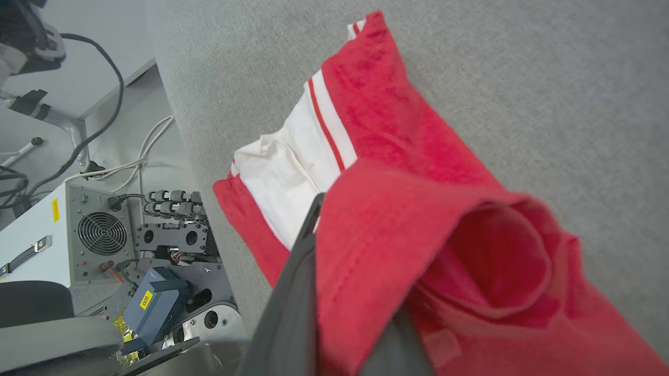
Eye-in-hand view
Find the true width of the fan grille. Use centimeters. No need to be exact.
About 11cm, judging by the image.

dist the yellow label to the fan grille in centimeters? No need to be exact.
It comes to 31cm.

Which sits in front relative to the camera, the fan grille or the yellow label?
Going with the yellow label.

